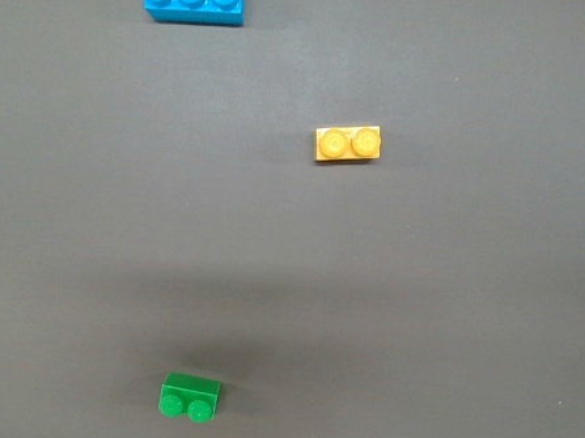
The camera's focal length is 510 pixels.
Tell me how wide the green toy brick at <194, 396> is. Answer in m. about 0.041 m
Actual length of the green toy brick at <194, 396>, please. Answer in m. about 0.062 m
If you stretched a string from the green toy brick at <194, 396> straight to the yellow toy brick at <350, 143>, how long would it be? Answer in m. about 0.314 m
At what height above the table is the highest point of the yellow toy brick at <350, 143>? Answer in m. about 0.048 m
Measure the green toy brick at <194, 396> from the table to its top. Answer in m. about 0.048 m
